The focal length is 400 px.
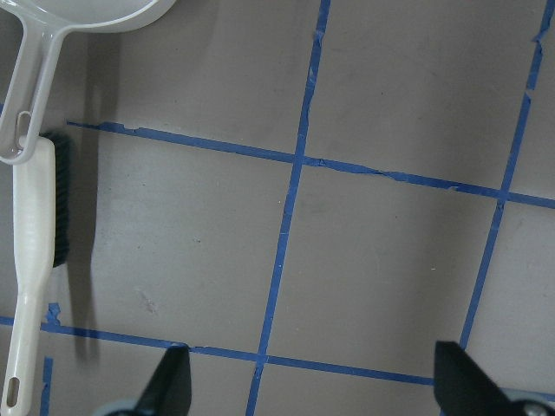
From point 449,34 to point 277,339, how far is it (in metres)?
0.392

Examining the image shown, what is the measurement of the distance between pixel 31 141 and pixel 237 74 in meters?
0.206

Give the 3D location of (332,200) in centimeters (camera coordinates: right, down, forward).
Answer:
(6.0, -0.8, 45.5)

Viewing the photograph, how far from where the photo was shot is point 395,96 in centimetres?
43.8

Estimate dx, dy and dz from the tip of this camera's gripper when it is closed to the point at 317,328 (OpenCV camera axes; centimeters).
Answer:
(3.4, 8.5, 32.1)

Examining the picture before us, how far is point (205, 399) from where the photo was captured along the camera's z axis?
19.35 inches

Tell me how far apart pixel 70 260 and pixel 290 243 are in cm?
25.0

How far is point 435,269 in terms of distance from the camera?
0.474m

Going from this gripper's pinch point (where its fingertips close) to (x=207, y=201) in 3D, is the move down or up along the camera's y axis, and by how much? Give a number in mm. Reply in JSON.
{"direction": "up", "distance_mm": 65}

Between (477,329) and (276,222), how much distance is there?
0.279m

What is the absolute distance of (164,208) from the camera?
1.476 feet

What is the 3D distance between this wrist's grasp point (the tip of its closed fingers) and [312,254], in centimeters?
30.6

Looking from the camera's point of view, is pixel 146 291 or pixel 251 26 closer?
pixel 251 26

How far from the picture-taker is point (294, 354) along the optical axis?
1.592 ft

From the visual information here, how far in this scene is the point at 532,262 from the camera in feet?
1.562

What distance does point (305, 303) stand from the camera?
1.558 ft

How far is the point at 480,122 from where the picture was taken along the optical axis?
446mm

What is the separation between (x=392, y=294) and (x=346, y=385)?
128mm

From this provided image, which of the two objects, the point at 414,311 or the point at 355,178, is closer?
the point at 355,178

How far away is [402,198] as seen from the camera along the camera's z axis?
0.457 m

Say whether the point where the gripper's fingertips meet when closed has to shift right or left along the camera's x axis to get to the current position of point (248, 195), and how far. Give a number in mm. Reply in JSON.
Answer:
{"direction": "left", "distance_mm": 46}

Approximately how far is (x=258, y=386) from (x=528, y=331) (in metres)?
0.336

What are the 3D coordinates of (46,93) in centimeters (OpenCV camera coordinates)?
(-20.7, -10.2, 35.8)

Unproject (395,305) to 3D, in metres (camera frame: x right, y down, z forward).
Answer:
(0.137, 0.116, 0.479)

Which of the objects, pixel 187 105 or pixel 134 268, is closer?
pixel 187 105
